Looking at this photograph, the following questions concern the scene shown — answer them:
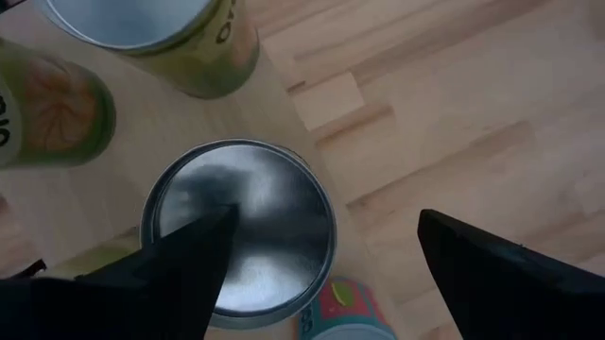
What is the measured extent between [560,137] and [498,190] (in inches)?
3.69

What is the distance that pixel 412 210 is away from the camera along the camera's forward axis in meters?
0.356

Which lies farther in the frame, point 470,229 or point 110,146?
point 110,146

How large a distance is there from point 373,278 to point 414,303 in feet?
0.646

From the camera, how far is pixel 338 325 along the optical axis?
156 millimetres

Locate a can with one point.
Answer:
[241,229]

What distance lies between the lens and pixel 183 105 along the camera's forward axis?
7.69 inches

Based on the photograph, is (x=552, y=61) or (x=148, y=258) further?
(x=552, y=61)

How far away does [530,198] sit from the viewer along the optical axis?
35.9cm

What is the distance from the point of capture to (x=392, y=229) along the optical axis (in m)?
0.358

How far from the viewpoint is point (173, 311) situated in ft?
0.217

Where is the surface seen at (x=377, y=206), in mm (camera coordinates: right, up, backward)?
(85, -39, -355)

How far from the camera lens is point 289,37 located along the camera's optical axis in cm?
33.6

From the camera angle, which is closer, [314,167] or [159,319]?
[159,319]

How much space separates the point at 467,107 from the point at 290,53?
21.0 centimetres

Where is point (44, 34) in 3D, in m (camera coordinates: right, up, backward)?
(-0.160, 0.085, -0.187)

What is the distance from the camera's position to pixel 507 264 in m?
0.068
